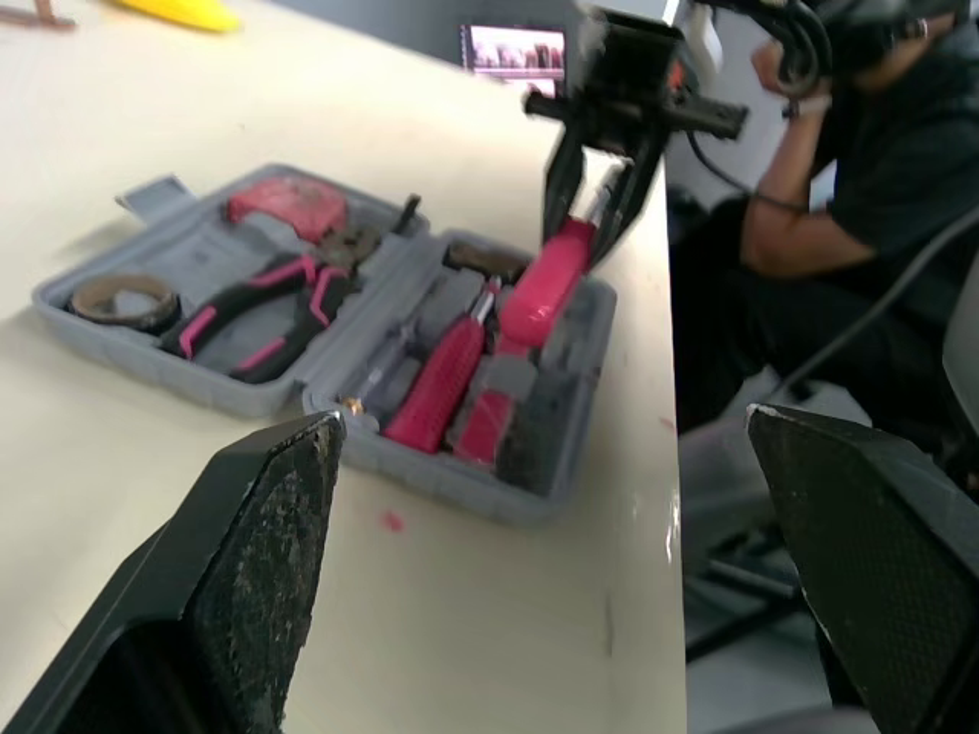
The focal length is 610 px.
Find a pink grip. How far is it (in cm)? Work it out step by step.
Pixel: (536, 305)
Opposite edges: (528, 269), (570, 293)
Apparent size = √((570 − 528)² + (293 − 269)²) = 48 px
Actual size ≈ 2.1 cm
Distance from the camera = focal length × actual size / apparent size = 610 × 2.1 / 48 = 26.7 cm
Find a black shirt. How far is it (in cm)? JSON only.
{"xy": [903, 144], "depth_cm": 82.9}
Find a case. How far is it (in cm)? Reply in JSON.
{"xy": [413, 297], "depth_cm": 32.8}
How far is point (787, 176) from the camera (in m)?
0.955
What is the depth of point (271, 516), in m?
0.072
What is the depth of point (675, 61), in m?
0.269
